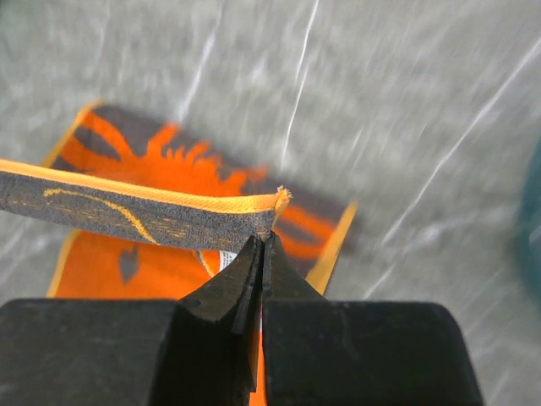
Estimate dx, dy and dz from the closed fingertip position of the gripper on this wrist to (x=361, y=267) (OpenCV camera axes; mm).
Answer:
(80, 40, 144)

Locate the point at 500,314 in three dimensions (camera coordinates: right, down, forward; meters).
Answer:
(0.186, 0.094, 0.273)

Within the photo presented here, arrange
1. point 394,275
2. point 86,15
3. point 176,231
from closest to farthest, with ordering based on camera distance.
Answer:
point 176,231 → point 394,275 → point 86,15

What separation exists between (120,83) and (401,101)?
0.951ft

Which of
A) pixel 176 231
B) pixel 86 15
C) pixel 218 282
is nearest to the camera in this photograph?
pixel 218 282

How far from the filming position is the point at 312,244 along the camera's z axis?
30.2 cm

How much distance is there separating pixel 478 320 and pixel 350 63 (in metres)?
0.257

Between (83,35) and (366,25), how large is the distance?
0.309 m

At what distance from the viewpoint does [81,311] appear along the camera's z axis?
33 mm

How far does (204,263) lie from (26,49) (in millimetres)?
327

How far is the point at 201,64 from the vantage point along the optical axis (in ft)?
1.125

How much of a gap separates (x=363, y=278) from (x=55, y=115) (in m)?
0.363

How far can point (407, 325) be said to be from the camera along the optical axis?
0.105ft

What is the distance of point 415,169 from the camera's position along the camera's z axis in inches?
11.76

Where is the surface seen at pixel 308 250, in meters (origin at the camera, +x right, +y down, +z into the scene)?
(0.028, 0.045, 0.302)

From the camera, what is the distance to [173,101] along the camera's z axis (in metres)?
0.342

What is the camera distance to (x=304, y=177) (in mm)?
312

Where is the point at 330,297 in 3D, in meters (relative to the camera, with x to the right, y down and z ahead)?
(0.047, 0.085, 0.293)

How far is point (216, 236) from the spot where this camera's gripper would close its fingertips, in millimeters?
24

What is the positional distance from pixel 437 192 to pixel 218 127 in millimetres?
214

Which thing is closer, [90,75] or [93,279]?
[93,279]

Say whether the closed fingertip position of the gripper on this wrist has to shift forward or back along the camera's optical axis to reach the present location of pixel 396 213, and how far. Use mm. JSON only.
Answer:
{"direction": "forward", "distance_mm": 146}

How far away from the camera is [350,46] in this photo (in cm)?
32.4

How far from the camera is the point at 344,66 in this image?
1.055 feet

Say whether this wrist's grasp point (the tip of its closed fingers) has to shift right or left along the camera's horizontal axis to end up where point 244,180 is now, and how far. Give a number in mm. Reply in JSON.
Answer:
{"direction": "left", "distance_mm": 26}

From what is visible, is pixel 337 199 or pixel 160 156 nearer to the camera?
pixel 337 199

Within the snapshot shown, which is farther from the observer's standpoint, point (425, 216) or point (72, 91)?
point (72, 91)
